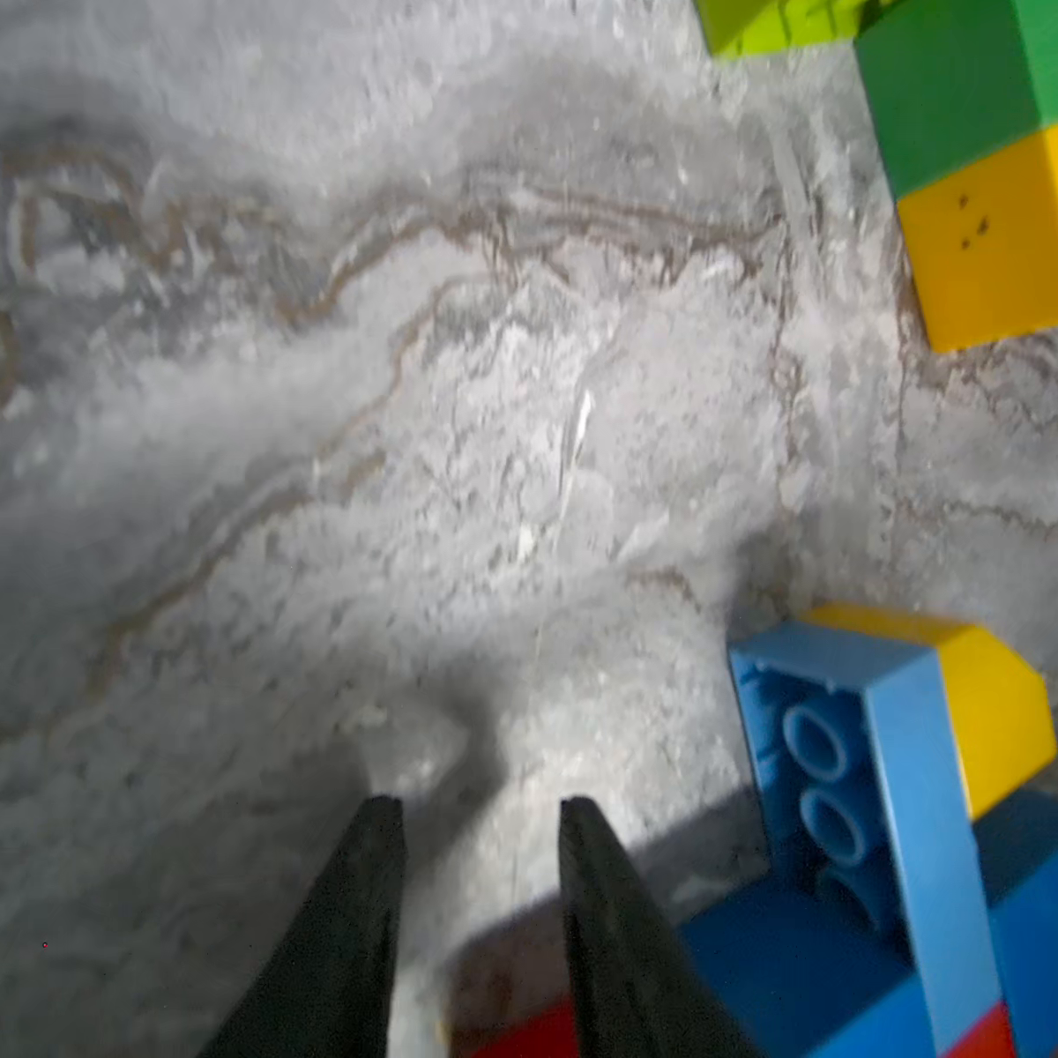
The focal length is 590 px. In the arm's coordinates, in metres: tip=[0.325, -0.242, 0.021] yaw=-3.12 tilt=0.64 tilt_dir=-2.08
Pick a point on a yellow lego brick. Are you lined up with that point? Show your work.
Yellow lego brick: at (1024, 233)
Going straight down, the gripper lands at: (464, 807)
Gap right in the picture ≈ 0.122 m
Gap up in the picture ≈ 0.107 m
Picture right, in the arm's axes = (cos(yaw), sin(yaw)) = (cos(-3.12), sin(-3.12)) = (-1.000, -0.022)
Picture up, in the arm's axes = (-sin(yaw), cos(yaw)) = (0.022, -1.000)
Move = gap right · picture right + gap up · picture up = 0.122 · (-1.000, -0.022) + 0.107 · (0.022, -1.000) = (-0.120, -0.110) m
New position = tip + move = (0.325, -0.242) + (-0.120, -0.110) = (0.205, -0.352) m
Length of the move = √((-0.120)² + (-0.110)²) = 0.163 m
Lined up (within 0.02 m)? 0.163 ≥ 0.02, so no
